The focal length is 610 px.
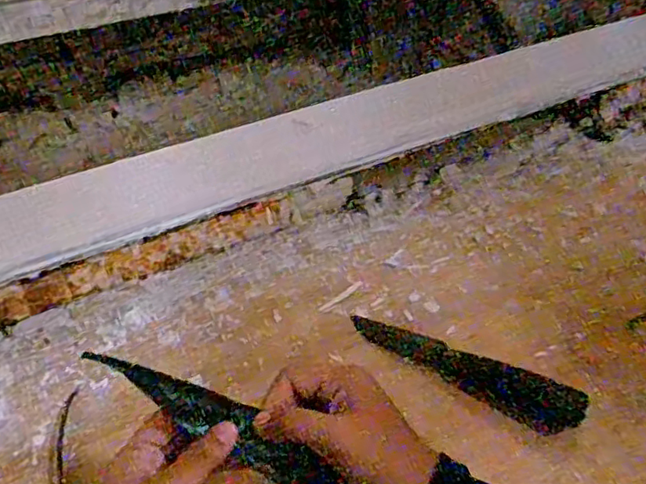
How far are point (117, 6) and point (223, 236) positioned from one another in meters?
0.925

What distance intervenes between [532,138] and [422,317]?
0.310 m

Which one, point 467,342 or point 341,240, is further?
point 341,240

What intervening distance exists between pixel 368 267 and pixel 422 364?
12.5cm

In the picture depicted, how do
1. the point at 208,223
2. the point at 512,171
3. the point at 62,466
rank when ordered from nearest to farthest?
the point at 62,466 → the point at 208,223 → the point at 512,171

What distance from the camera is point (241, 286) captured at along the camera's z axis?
582 millimetres

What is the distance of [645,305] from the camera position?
1.606 ft

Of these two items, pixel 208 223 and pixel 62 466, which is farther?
pixel 208 223

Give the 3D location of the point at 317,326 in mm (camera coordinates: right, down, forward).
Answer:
(-5, 76, 541)

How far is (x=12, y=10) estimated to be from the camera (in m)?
1.218

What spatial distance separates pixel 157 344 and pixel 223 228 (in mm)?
133

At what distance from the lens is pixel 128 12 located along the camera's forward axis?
1316mm

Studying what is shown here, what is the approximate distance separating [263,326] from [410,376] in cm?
13.7

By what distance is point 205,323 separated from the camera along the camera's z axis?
21.52 inches

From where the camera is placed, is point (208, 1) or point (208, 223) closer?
point (208, 223)

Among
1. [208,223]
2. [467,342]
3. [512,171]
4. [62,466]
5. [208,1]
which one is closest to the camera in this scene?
[62,466]

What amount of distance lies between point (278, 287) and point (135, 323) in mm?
134

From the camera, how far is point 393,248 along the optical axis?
61.5cm

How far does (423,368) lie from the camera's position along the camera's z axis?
0.502 m

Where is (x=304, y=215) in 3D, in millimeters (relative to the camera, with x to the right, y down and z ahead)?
(-19, -27, 623)

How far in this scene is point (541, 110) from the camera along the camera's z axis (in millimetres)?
739

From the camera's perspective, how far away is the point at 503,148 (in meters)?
0.715

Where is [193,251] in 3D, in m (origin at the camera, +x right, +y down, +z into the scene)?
(-0.127, 0.010, 0.592)
